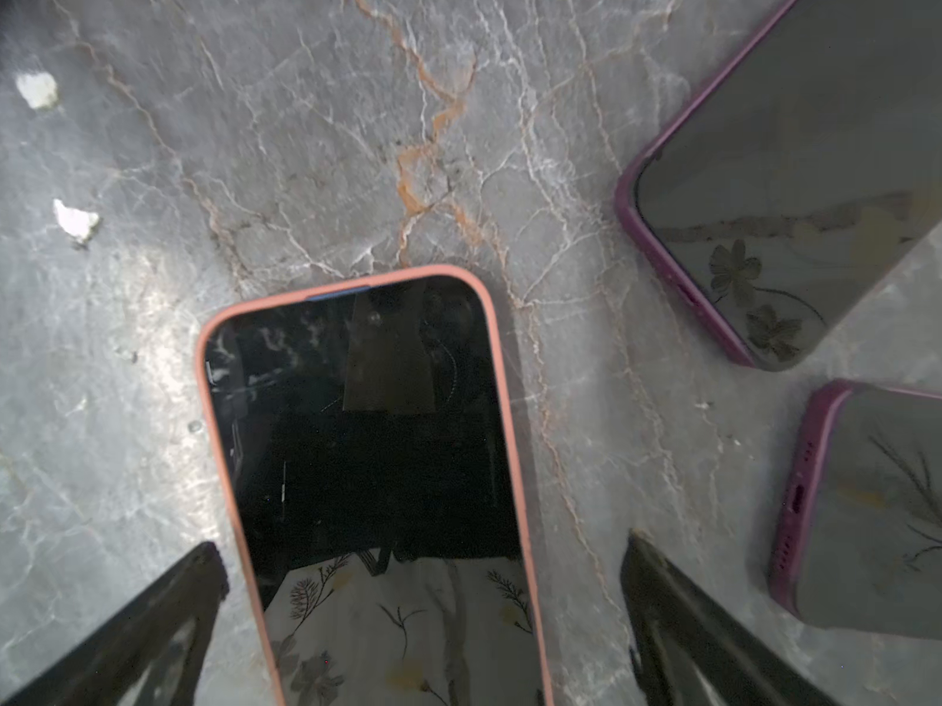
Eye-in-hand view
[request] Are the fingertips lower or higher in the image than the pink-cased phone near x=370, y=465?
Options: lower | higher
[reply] lower
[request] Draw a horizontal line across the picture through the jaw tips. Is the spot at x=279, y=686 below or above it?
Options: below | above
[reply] below
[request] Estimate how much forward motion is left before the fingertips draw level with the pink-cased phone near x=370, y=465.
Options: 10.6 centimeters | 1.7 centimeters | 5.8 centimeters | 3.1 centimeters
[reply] 1.7 centimeters
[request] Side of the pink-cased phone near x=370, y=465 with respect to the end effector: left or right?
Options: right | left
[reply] left
